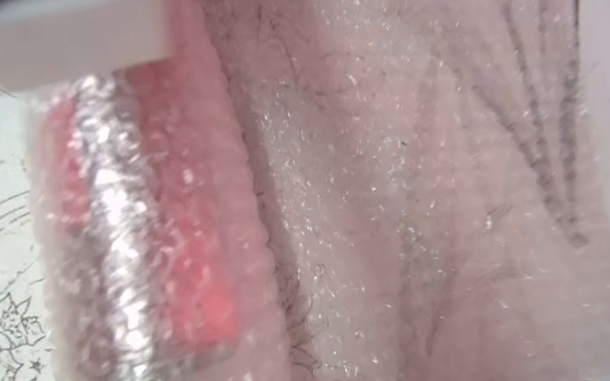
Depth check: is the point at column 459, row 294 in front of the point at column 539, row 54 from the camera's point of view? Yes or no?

yes

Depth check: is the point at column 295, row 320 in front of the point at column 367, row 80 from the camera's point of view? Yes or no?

yes

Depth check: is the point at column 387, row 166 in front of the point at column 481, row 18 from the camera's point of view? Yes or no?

yes

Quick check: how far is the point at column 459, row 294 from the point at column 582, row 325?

about 2.8 inches

